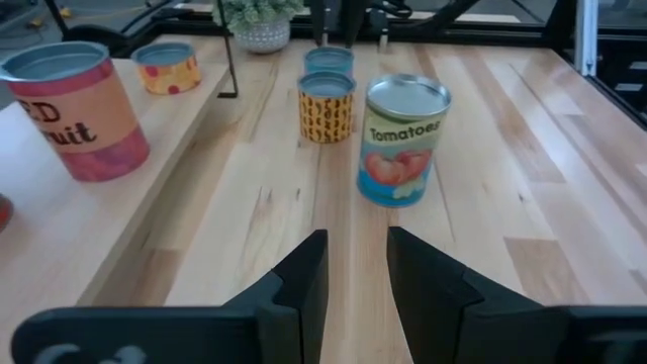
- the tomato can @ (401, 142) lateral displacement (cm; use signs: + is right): 4.8
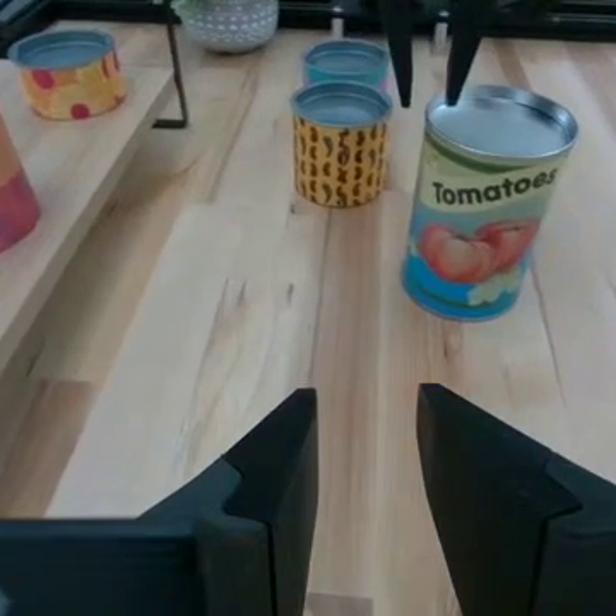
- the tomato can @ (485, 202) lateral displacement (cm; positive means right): 6.5
